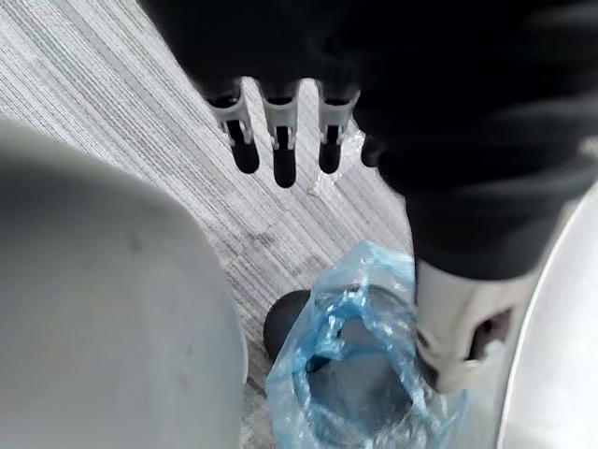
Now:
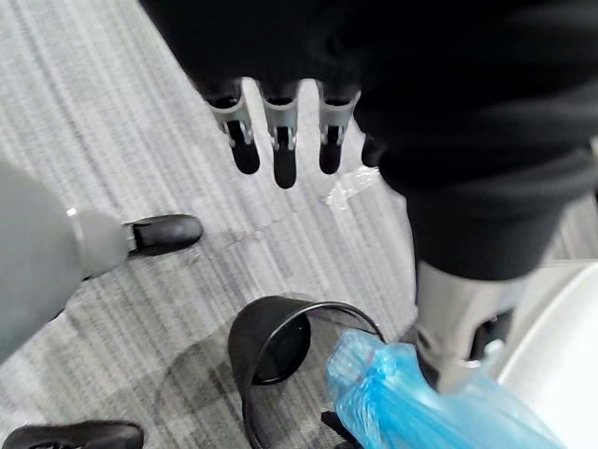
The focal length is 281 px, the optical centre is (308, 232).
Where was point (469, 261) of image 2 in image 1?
on the gripper
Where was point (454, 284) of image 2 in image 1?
on the gripper
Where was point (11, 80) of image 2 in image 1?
out of view
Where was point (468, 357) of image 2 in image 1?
on the gripper
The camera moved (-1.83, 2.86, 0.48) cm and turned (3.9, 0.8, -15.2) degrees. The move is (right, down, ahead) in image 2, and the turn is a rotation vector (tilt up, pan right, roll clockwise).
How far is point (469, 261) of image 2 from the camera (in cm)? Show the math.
Match in image 1: it moves with the camera, so can't triangulate
Depth by eye: about 5.9 cm
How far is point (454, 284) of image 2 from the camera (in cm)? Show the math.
Match in image 1: it moves with the camera, so can't triangulate
Depth by eye: about 6.5 cm
